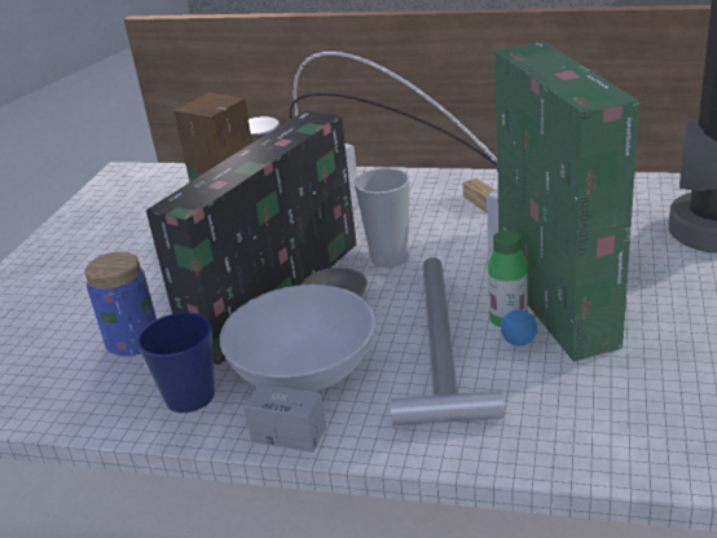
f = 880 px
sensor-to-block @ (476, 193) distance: 123.0 cm
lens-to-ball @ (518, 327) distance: 93.9 cm
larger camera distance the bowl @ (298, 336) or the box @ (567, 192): the bowl
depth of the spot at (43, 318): 110.9 cm
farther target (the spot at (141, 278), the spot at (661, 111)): the spot at (661, 111)
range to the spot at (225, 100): 116.6 cm
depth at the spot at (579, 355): 92.6 cm
